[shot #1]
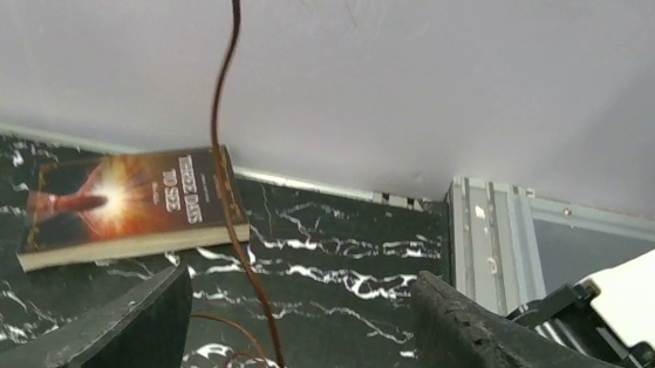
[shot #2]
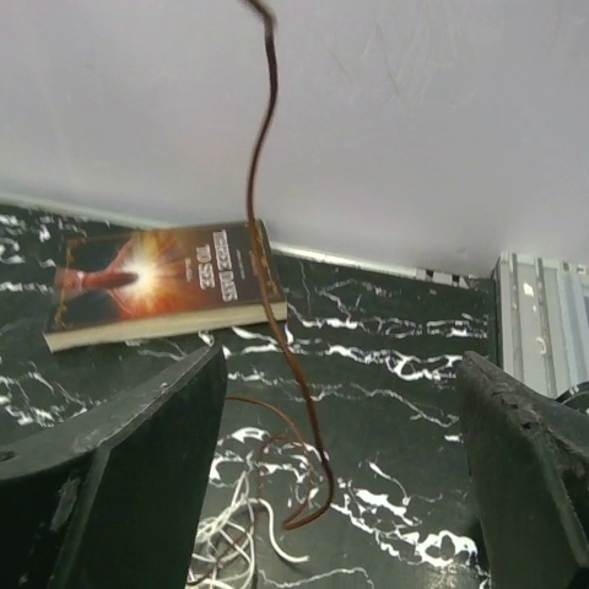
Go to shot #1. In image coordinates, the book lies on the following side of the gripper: left.
